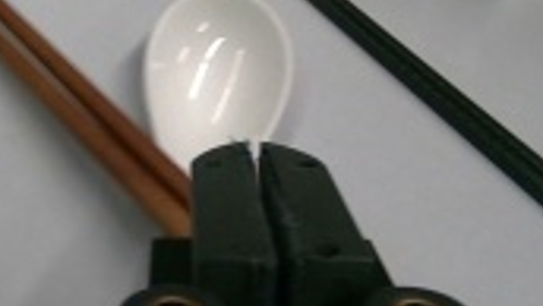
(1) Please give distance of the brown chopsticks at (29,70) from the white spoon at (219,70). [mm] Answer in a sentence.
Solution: Measured in 3D, the distance from the brown chopsticks at (29,70) to the white spoon at (219,70) is 53 millimeters.
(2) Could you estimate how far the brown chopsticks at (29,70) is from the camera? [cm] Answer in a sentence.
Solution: The brown chopsticks at (29,70) sits 18.5 centimeters from the camera.
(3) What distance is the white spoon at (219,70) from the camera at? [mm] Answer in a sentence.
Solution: The range from the camera to the white spoon at (219,70) is 196 millimeters.
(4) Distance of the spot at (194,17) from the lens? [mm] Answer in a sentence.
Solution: The camera sees the spot at (194,17) at a depth of 199 millimeters.
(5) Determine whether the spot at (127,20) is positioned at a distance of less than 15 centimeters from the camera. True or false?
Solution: false
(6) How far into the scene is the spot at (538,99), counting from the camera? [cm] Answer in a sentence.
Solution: The z-distance from the camera to the spot at (538,99) is 24.9 centimeters.
